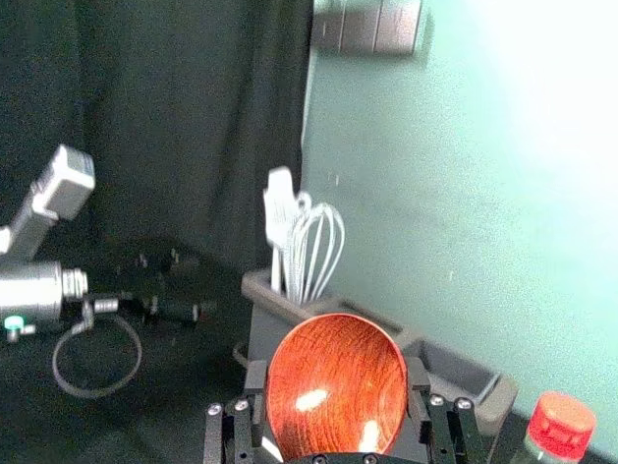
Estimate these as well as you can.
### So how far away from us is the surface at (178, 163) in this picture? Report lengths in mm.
It's about 858 millimetres away.

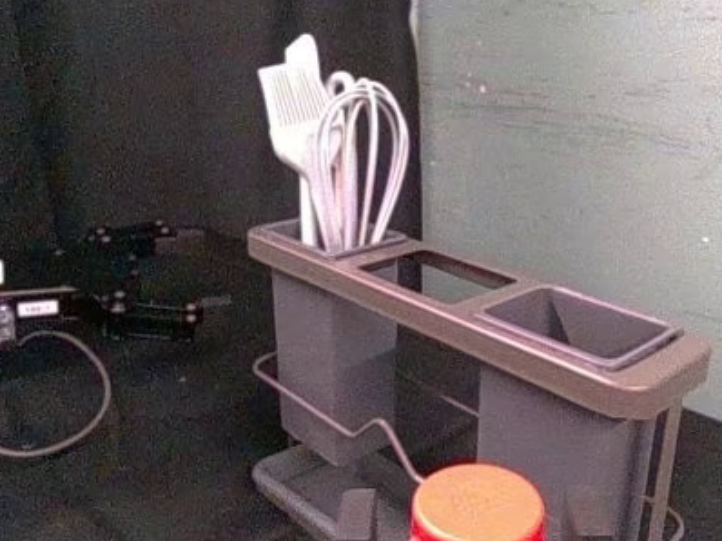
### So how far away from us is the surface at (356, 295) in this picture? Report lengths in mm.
It's about 319 millimetres away.

